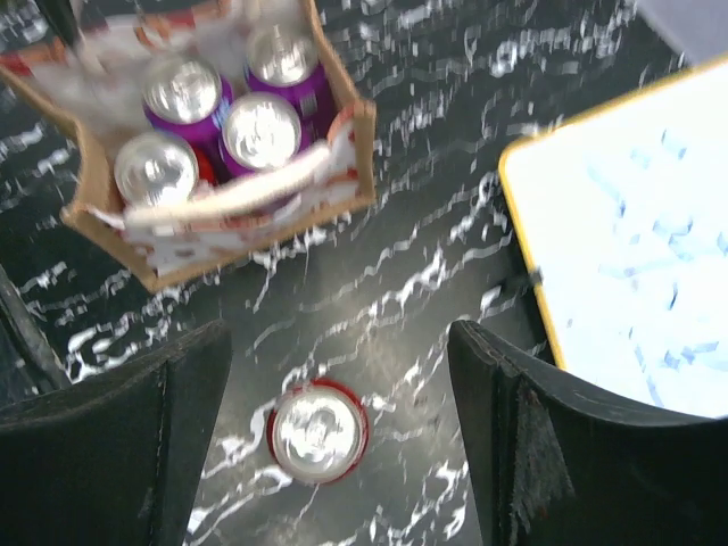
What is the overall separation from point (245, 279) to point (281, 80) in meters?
0.172

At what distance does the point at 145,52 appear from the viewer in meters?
0.310

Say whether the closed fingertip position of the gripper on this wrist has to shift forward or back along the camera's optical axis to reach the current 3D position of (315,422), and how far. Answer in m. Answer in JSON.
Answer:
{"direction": "forward", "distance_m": 0.119}

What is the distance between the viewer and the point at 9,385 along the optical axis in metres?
0.368

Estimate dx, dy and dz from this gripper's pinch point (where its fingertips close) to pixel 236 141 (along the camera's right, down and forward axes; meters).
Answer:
(-0.080, -0.110, 0.156)

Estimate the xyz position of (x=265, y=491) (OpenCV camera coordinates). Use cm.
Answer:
(-8.1, 17.6, 36.4)

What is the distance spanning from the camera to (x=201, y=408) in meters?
0.118

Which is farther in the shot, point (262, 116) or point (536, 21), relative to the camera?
point (536, 21)

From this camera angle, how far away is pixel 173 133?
0.313m

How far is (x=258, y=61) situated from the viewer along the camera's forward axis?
320mm

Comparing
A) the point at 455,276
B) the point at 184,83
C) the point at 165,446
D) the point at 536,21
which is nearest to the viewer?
the point at 165,446

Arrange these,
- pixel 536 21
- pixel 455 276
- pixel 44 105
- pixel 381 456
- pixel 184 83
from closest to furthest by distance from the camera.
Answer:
pixel 44 105 → pixel 184 83 → pixel 381 456 → pixel 455 276 → pixel 536 21

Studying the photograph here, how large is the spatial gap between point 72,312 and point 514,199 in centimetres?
40.3

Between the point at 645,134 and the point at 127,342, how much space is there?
18.29 inches

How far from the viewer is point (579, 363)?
373mm

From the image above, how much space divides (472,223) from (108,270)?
336mm

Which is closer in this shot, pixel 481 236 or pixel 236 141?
pixel 236 141

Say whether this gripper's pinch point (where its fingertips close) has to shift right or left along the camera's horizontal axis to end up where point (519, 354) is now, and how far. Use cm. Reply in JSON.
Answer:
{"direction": "right", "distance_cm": 4.6}

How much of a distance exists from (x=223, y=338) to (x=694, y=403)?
35.9 cm

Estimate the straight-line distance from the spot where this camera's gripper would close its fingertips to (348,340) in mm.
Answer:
251

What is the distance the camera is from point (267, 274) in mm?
404

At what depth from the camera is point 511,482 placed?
0.312ft

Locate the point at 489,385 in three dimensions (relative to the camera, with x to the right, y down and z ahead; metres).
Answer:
(0.030, 0.026, 0.108)

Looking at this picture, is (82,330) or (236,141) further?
(82,330)

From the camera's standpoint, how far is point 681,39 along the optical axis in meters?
0.493

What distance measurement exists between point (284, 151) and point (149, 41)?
119 mm

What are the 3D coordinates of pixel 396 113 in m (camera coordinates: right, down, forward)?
(0.032, -0.165, 0.450)
